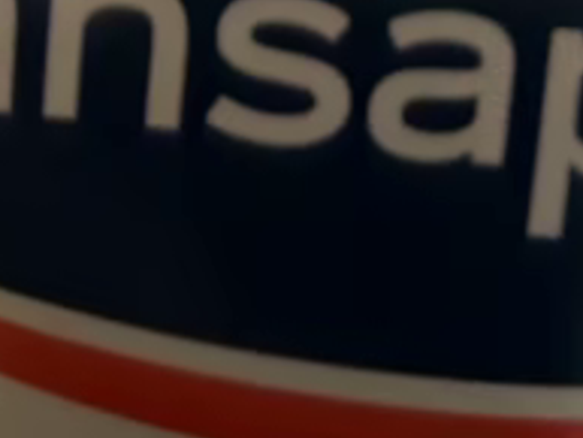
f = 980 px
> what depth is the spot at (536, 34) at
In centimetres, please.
4.8 centimetres
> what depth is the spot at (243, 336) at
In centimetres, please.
5.1 centimetres
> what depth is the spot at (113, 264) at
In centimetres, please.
5.0 centimetres
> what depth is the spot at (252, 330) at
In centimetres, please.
5.1 centimetres
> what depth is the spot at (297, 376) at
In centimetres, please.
5.1 centimetres
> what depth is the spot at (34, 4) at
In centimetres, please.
4.7 centimetres
